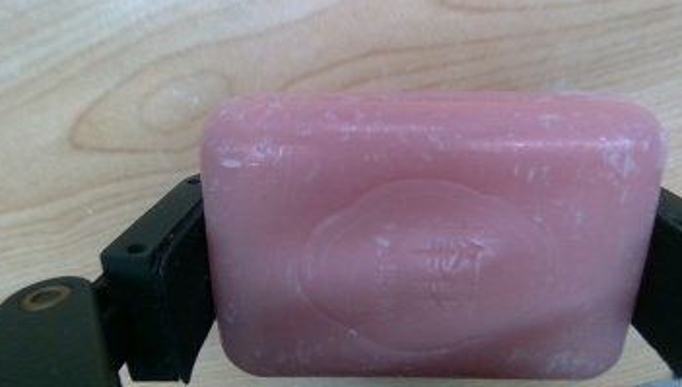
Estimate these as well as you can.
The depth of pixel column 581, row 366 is 2.9 inches.
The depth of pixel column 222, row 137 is 2.6 inches.
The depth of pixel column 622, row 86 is 3.8 inches.
